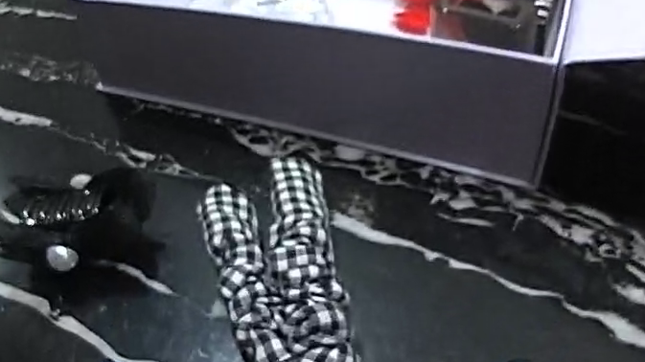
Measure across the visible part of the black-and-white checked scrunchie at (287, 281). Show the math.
Real span ≈ 3.4 cm
Opposite edges: (225, 305), (338, 279)
Span in pixels = √((338 − 225)² + (305 − 279)²) = 116 px
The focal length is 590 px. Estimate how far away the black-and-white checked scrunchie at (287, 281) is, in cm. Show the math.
Depth = focal length × real span ÷ span in pixels = 590 × 3.4 ÷ 116 = 17.3 cm
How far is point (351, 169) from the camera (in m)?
0.236
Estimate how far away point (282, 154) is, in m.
0.245
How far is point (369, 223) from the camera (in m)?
0.216
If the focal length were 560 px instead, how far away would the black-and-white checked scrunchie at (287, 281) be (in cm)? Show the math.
Depth = focal length × real span ÷ span in pixels = 560 × 3.4 ÷ 116 = 16.4 cm
